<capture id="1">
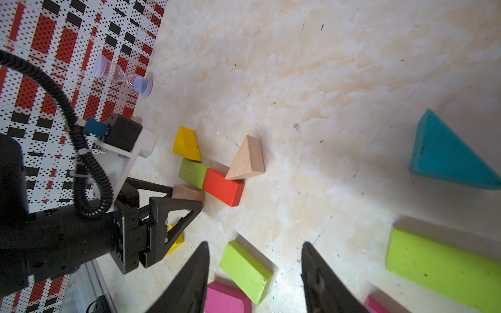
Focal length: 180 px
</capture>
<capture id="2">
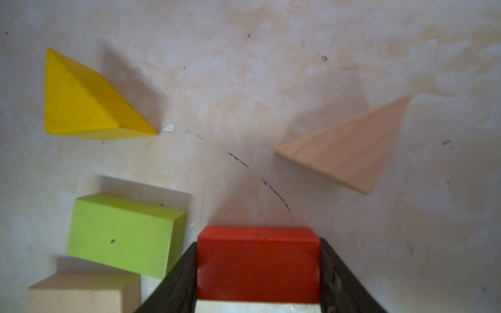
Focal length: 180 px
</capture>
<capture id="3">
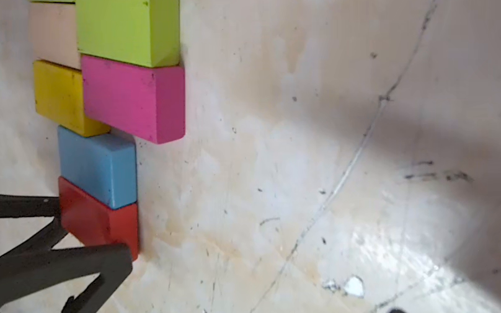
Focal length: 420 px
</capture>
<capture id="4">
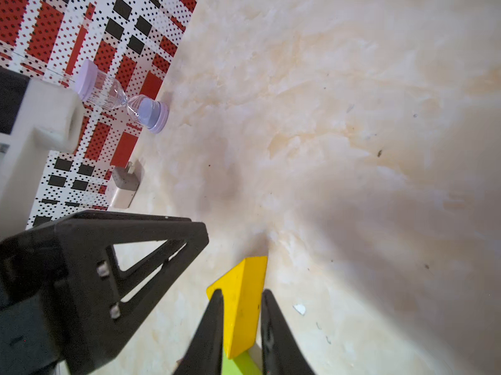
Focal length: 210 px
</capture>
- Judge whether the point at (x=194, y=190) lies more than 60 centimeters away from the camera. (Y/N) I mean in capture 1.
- N.
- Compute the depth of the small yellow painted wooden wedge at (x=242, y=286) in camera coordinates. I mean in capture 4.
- Approximately 13.6 centimeters.
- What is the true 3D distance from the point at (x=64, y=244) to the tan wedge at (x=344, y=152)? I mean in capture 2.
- It's about 17.4 centimeters.
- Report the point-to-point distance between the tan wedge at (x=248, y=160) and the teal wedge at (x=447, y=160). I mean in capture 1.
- My estimate is 15.4 centimeters.
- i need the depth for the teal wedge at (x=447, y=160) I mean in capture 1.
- About 11.1 centimeters.
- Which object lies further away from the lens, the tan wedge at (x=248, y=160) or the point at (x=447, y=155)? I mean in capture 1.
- The tan wedge at (x=248, y=160) is farther.
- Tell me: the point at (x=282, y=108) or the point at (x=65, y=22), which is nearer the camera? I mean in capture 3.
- That would be the point at (x=282, y=108).
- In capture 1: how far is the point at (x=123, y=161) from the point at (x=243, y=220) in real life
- 14.7 centimeters
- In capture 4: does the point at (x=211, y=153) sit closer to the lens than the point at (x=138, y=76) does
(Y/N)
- Y.
